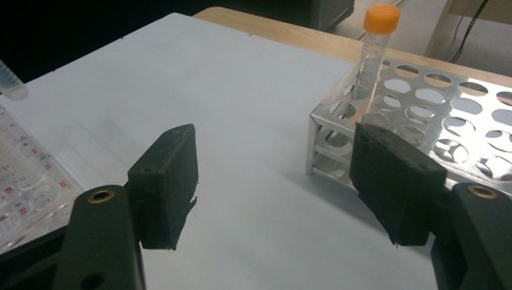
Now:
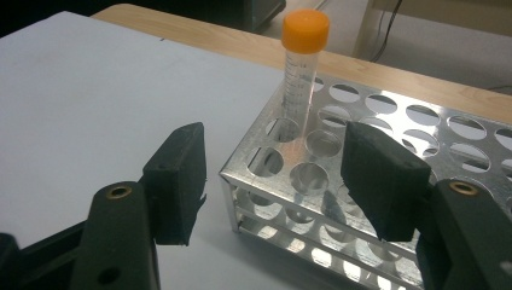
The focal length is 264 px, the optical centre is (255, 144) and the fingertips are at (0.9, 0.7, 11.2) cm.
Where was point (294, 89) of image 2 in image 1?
[368, 62]
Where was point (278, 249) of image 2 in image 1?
[343, 190]
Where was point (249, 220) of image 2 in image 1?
[322, 163]
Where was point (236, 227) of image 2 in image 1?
[309, 169]
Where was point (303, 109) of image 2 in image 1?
[372, 80]
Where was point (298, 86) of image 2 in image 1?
[372, 60]
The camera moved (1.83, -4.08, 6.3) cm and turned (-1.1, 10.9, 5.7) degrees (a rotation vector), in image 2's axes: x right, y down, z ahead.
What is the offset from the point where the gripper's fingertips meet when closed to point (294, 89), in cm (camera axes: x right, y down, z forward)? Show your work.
In image 1: (368, 62)
Lens distortion: small
Corrected for the turn = (368, 62) rotated by (1.1, -10.9, -5.7) degrees = (305, 53)
Disparity in y = 53 - 89 = -36 px
Pixels from centre = 53 - 144 = -91 px
Depth = (focal length * move down - pixels from centre * move ahead) / disparity = (264 * (-4.08) - (-91) * 6.3) / (-36) = (-1077.12 - (-573.3)) / (-36) = -503.82 / (-36) = 14.0 cm
Right of the camera = (x - centre x) * depth / focal length = (294 - 255) * 14.0 / 264 = 2.1 cm
Down from the camera = (y - centre y) * depth / focal length = (89 - 144) * 14.0 / 264 = -2.9 cm
Offset = (right, down, depth) - fingertips = (2.1, -2.9, 14.0) - (0.9, 0.7, 11.2) = (1.2, -3.6, 2.8) cm
Between the fingers? no
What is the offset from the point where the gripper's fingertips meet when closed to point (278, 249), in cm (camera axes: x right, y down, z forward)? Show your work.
In image 1: (343, 190)
Lens distortion: small
Corrected for the turn = (343, 190) rotated by (1.1, -10.9, -5.7) degrees = (293, 177)
Disparity in y = 177 - 249 = -72 px
Pixels from centre = 177 - 144 = 33 px
Depth = (focal length * move down - pixels from centre * move ahead) / disparity = (264 * (-4.08) - 33 * 6.3) / (-72) = (-1077.12 - 207.9) / (-72) = -1285.02 / (-72) = 17.8 cm
Right of the camera = (x - centre x) * depth / focal length = (278 - 255) * 17.8 / 264 = 1.6 cm
Down from the camera = (y - centre y) * depth / focal length = (249 - 144) * 17.8 / 264 = 7.1 cm
Offset = (right, down, depth) - fingertips = (1.6, 7.1, 17.8) - (0.9, 0.7, 11.2) = (0.7, 6.4, 6.6) cm
Between the fingers? no
